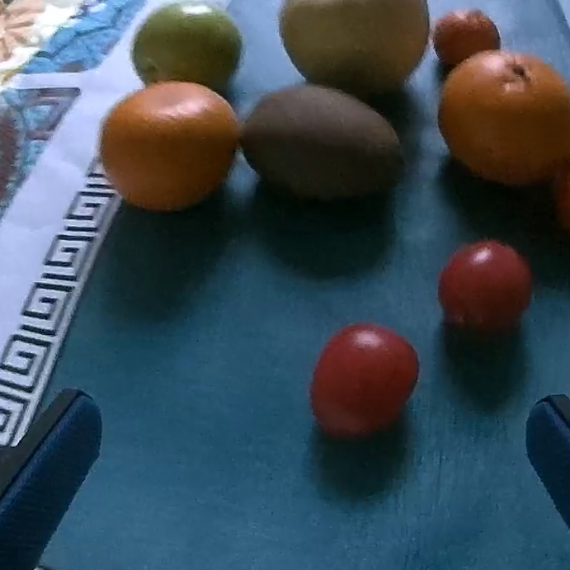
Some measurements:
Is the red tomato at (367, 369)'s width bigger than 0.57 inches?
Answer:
yes
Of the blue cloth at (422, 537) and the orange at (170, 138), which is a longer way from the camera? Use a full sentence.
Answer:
Between the blue cloth at (422, 537) and the orange at (170, 138), the one lying at greater depth is the orange.
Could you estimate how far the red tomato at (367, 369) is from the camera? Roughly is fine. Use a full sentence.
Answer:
Along the camera's viewing axis, the red tomato at (367, 369) is 6 inches out.
